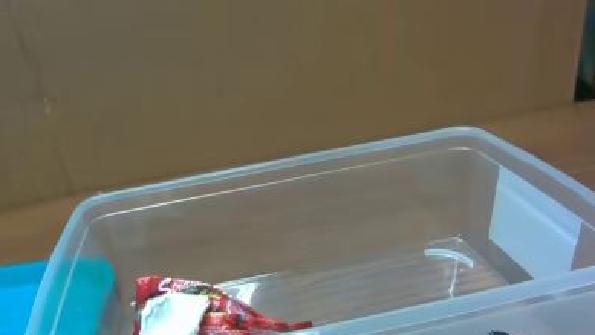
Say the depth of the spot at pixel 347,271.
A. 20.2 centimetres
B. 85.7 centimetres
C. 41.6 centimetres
C
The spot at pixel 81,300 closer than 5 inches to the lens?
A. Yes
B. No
B
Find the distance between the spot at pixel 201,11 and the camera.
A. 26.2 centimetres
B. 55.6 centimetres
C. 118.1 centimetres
B
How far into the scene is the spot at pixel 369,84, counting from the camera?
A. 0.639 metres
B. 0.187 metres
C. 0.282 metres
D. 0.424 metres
A
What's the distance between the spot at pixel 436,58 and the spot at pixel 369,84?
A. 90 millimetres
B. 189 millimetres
A
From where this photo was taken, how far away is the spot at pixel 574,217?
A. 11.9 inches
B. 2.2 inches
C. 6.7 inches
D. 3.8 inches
A
